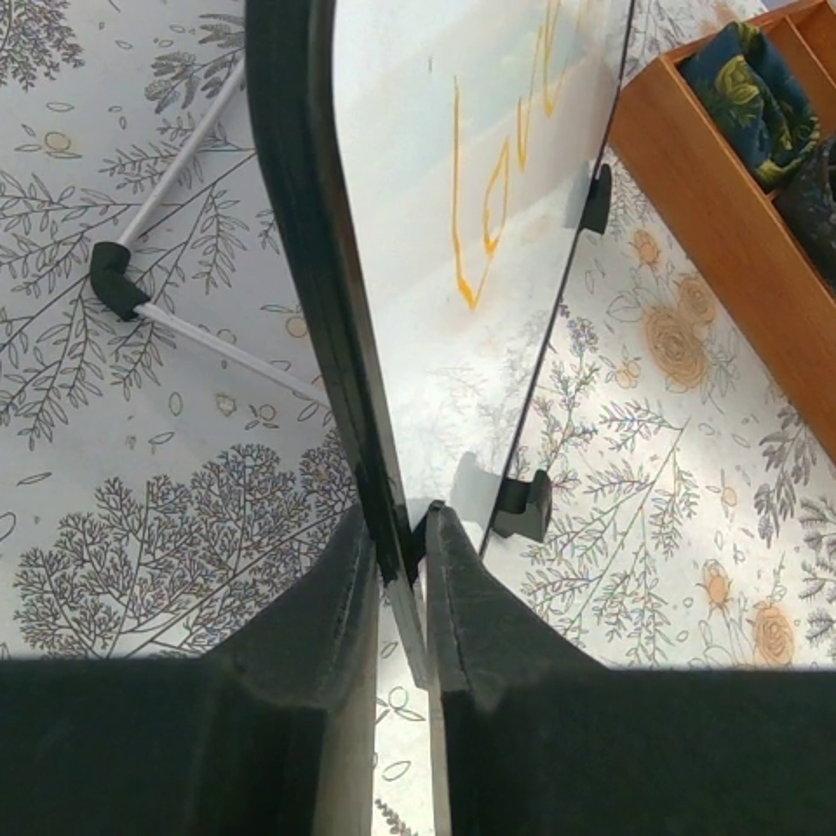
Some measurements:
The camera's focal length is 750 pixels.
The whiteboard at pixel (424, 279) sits 6 cm from the gripper's fingertips.
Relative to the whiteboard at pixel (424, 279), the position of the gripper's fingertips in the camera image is lower.
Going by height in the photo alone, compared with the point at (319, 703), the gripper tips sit higher.
